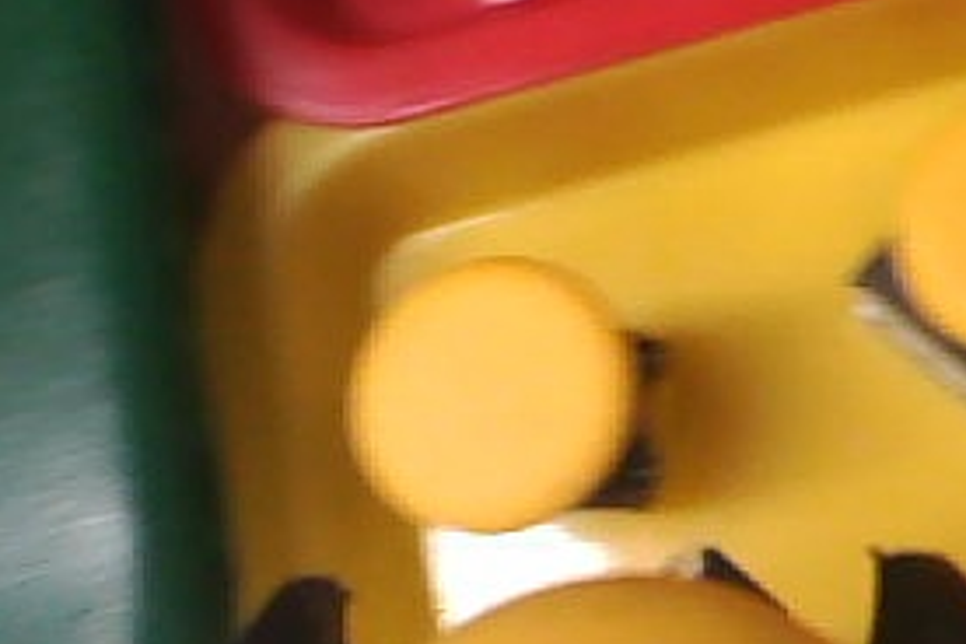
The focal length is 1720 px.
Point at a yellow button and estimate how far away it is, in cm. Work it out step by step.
Pixel: (495, 379)
Edge pixels: (348, 395), (638, 395)
Span in pixels = 638 - 348 = 290 px
Real span ≈ 4.0 cm
Depth = focal length × real span / span in pixels = 1720 × 4.0 / 290 = 23.7 cm
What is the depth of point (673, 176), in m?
0.314
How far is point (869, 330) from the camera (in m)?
0.306
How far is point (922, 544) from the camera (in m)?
0.298
